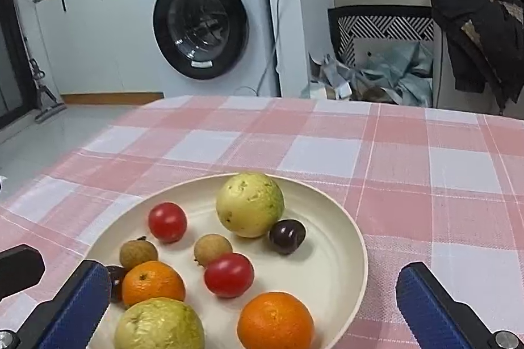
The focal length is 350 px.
Compared to 0.7 inches, is the red tomato at pixel (229, 275) wider? (Y/N)
Answer: Y
